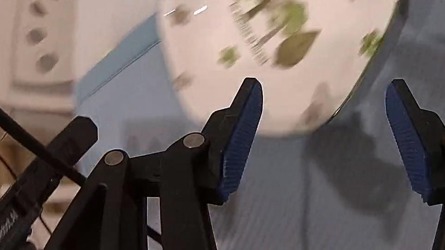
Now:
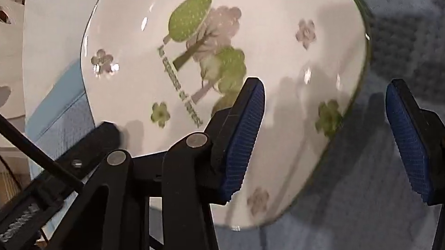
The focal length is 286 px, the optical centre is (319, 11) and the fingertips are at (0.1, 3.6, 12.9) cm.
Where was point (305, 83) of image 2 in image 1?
[352, 24]
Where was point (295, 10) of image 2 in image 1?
out of view
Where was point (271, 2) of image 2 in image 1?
out of view
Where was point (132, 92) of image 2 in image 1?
[206, 40]
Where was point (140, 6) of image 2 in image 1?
out of view
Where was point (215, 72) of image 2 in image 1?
[282, 19]
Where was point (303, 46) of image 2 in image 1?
out of view
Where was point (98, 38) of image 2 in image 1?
out of view
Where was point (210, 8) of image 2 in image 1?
out of view
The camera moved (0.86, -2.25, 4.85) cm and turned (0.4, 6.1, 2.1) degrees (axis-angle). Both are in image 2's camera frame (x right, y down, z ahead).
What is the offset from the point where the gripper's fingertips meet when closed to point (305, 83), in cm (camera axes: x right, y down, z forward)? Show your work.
Match in image 1: (352, 24)
Lens distortion: small
Corrected for the turn = (352, 24) rotated by (-0.4, -6.1, -2.1) degrees = (322, 25)
Shift in y = 25 - 83 = -58 px
Pixels from centre = 25 - 11 = 14 px
Depth = (focal length * move down - pixels from centre * move ahead) / shift = (286 * (-2.25) - 14 * 4.85) / (-58) = (-643.5 - 67.9) / (-58) = -711.4 / (-58) = 12.3 cm
Right of the camera = (x - centre x) * depth / focal length = (305 - 319) * 12.3 / 286 = -0.6 cm
Down from the camera = (y - centre y) * depth / focal length = (83 - 11) * 12.3 / 286 = 3.1 cm
From the fingertips = (right, down, depth) - fingertips = (-0.6, 3.1, 12.3) - (0.1, 3.6, 12.9) = (-0.7, -0.5, -0.6) cm
If I closed now, would that point be between the fingertips? yes
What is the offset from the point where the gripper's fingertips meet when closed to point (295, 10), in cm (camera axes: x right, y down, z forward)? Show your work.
Match in image 1: out of view, so can't triangulate
Depth ~ 14.0 cm
Right of the camera = (x - centre x) * depth / focal length = (295 - 319) * 14.0 / 286 = -1.2 cm
Down from the camera = (y - centre y) * depth / focal length = (10 - 11) * 14.0 / 286 = 0.0 cm
From the fingertips = (right, down, depth) - fingertips = (-1.2, 0.0, 14.0) - (0.1, 3.6, 12.9) = (-1.3, -3.6, 1.1) cm
If I closed now, would that point be between the fingertips? no
